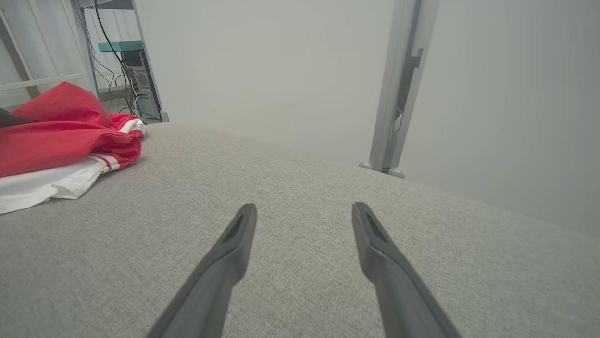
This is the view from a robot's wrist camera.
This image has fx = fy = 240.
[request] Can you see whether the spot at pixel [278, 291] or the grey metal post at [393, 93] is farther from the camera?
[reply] The grey metal post at [393, 93]
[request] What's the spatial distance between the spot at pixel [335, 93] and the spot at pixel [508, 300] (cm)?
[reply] 53.2 cm
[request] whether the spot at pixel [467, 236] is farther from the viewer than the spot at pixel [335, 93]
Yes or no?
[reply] No
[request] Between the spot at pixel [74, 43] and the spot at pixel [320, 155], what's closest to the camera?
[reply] The spot at pixel [320, 155]
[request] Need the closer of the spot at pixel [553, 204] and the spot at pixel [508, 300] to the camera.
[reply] The spot at pixel [508, 300]
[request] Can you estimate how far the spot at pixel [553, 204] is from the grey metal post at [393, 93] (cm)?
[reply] 38.1 cm
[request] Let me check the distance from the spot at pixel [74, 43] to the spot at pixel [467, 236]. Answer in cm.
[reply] 287.0 cm
